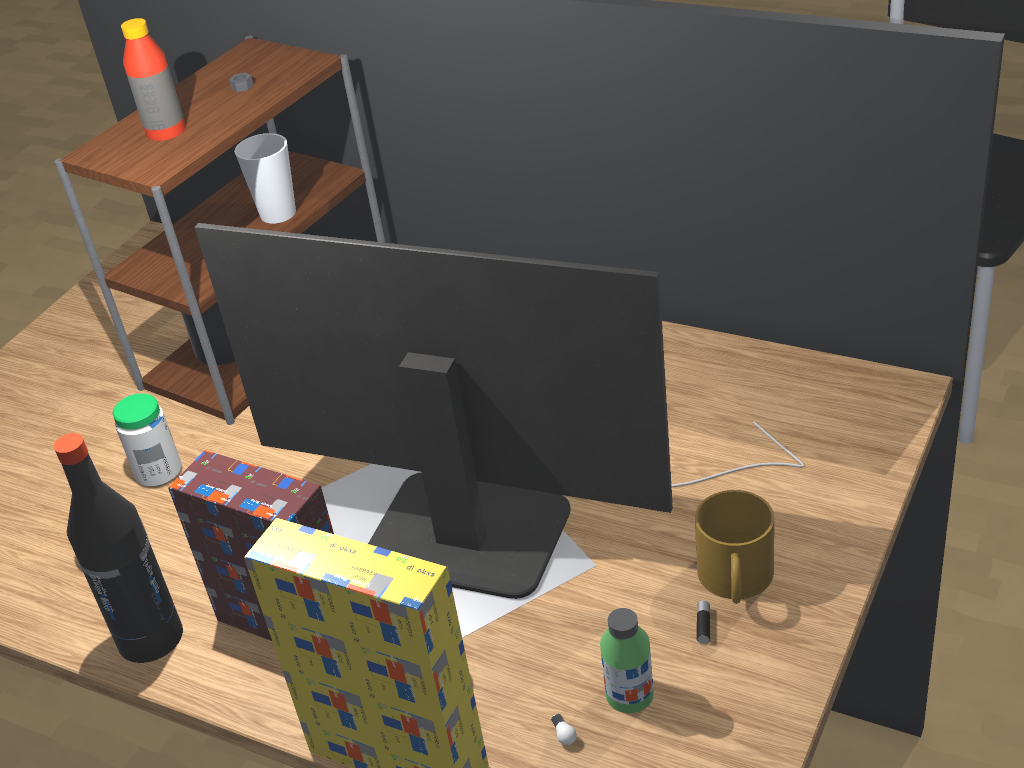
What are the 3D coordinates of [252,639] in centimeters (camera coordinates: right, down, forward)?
(-29.5, 29.1, 158.0)

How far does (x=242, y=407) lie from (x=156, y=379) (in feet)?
0.49

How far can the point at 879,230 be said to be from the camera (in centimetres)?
171.9

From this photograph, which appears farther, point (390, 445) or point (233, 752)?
point (233, 752)

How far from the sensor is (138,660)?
1570 mm

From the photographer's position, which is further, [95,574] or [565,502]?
[565,502]

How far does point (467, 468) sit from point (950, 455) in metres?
0.72

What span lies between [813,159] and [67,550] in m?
1.04

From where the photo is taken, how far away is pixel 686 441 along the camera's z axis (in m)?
1.75

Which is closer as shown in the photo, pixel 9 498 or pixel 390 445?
pixel 390 445

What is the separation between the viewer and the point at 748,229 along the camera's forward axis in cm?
180.7

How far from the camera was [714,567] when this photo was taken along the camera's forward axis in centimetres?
152.5

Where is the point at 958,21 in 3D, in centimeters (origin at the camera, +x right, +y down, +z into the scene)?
(87.6, -71.1, 272.3)

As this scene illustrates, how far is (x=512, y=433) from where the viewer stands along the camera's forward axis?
152.6cm

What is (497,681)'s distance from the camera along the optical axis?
4.900 feet

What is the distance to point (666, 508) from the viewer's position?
4.982 feet

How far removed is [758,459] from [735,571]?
10.45 inches
